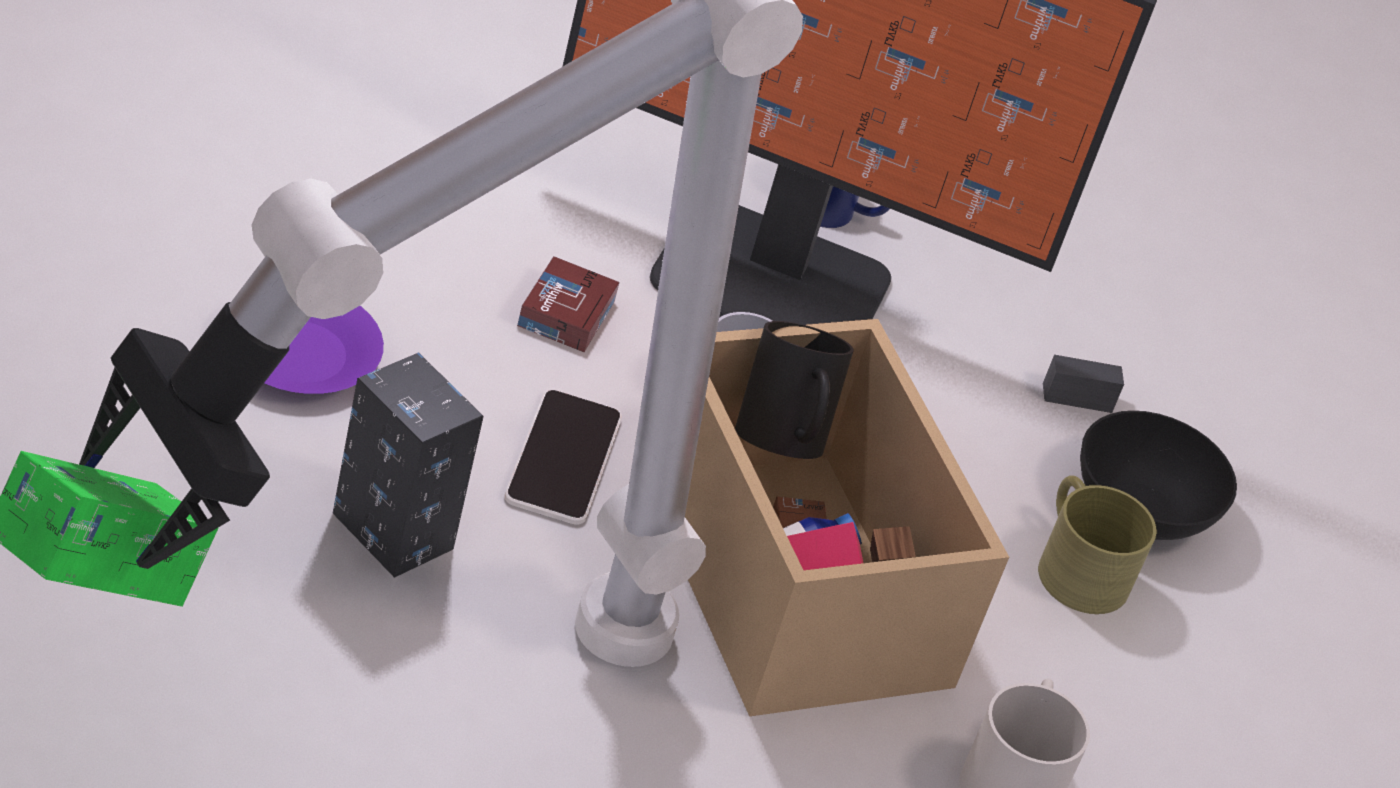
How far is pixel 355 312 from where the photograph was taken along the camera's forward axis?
8.975ft

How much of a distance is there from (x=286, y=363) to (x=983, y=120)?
689 millimetres

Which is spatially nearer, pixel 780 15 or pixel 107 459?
pixel 780 15

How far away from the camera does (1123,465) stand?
9.262 ft

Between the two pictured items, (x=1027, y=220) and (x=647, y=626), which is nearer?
(x=647, y=626)

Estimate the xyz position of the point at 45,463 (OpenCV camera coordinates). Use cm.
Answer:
(-46.1, 4.9, 204.6)

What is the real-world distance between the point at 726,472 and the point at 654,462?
0.154m

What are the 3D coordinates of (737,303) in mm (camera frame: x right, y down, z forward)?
(37, -90, 2878)

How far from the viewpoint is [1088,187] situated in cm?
316.3

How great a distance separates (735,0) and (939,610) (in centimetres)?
67.9

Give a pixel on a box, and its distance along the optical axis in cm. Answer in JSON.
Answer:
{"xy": [406, 463], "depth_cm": 244.4}

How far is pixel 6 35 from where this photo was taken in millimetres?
2955

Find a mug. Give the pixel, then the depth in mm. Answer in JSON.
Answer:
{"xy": [1095, 547], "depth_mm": 2626}

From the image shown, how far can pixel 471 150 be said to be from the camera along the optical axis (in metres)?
1.997

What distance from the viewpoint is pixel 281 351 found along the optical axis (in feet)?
6.614

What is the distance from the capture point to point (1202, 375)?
2.968 m

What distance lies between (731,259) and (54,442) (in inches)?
28.62

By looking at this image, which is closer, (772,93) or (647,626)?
(647,626)

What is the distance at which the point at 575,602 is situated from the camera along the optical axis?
255.0 centimetres
